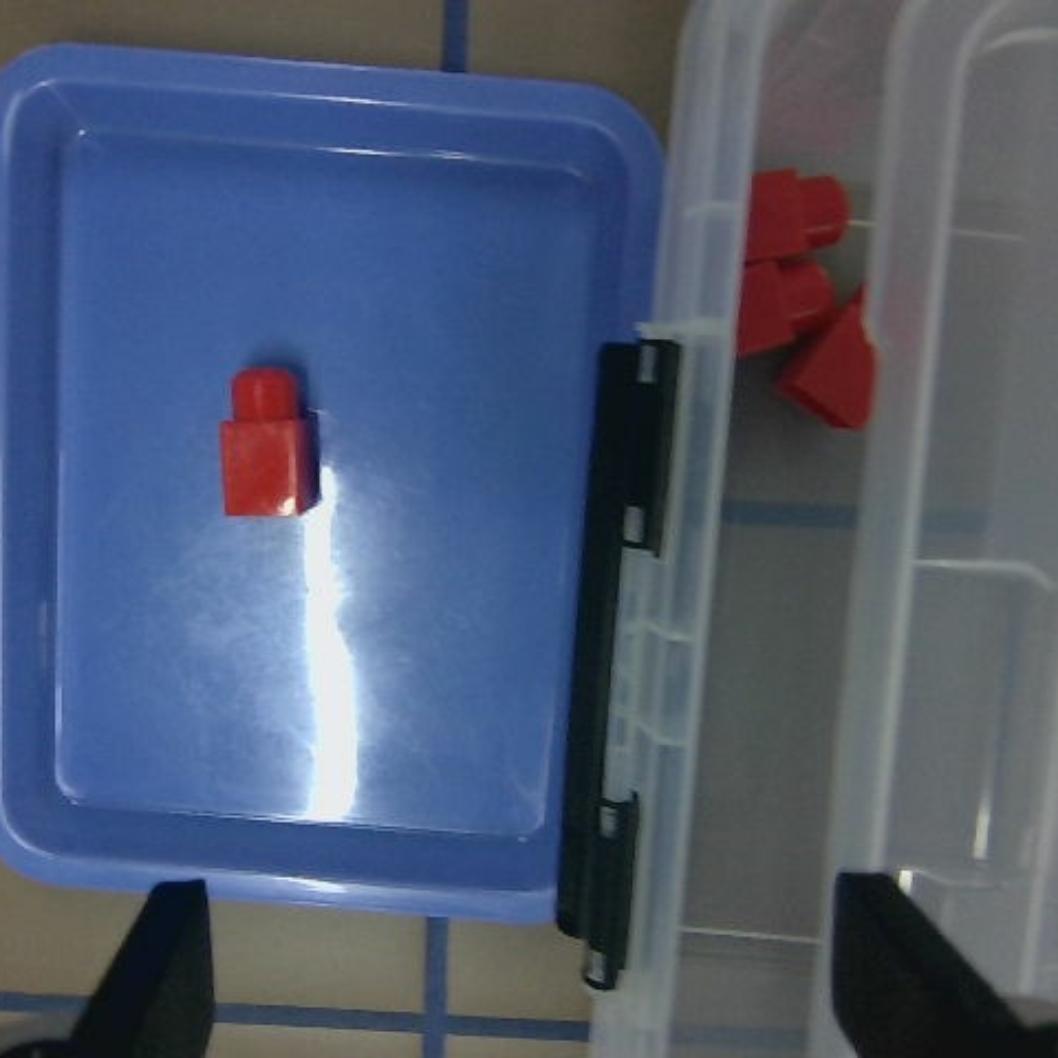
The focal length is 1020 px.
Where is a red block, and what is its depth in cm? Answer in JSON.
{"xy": [265, 441], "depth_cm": 39.8}
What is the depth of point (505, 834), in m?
0.447
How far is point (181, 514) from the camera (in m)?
0.431
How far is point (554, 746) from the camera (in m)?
0.442
